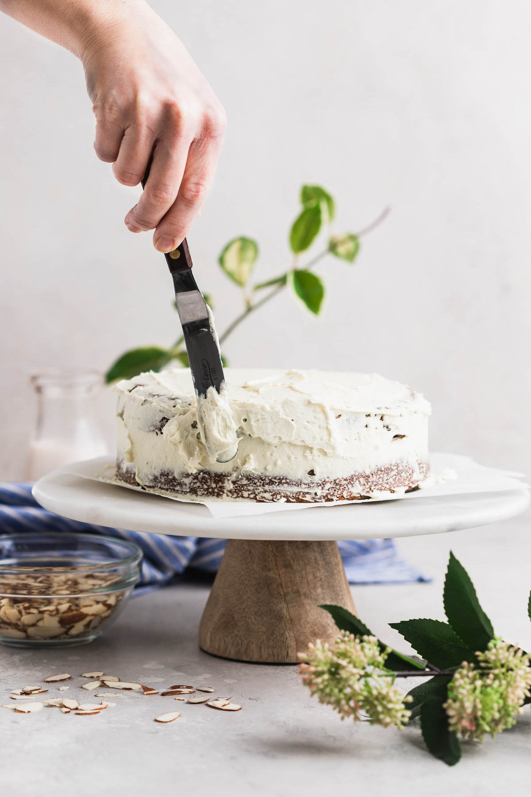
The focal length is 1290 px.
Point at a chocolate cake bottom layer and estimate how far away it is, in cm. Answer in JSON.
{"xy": [281, 484], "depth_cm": 78.8}
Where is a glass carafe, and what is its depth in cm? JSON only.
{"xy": [64, 420], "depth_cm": 117.2}
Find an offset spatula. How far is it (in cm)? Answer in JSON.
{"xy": [197, 327], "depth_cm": 77.4}
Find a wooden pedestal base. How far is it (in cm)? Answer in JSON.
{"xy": [272, 600], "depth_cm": 82.1}
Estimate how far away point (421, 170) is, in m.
1.307
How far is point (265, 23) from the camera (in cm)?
128.1
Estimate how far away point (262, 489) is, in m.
0.787
